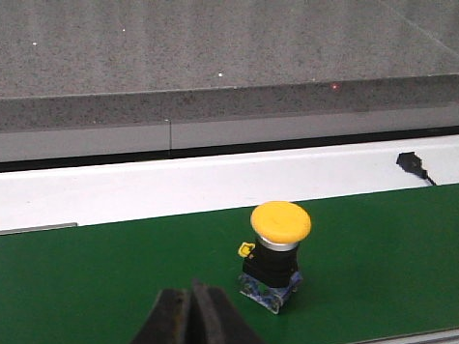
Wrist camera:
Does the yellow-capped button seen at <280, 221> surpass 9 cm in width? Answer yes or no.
No
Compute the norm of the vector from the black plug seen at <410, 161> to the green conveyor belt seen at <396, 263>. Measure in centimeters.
Roughly 25.0 cm in a straight line.
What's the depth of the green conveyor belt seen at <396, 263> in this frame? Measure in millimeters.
Close to 377 mm.
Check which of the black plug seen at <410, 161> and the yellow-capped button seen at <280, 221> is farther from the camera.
the black plug
